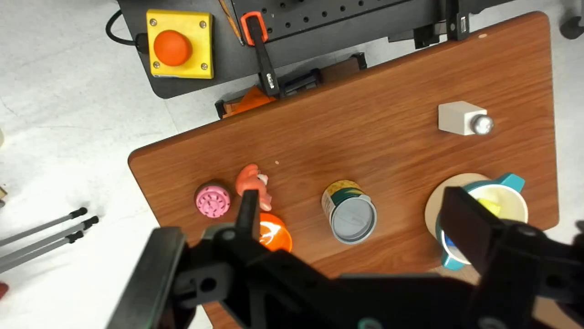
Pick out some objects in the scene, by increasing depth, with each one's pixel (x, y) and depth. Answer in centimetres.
- white pepper grinder: [461, 118]; 42.5 cm
- pink round toy: [213, 201]; 43.2 cm
- black orange clamp: [254, 29]; 43.7 cm
- tin can: [351, 214]; 45.4 cm
- teal and white pot: [503, 193]; 48.1 cm

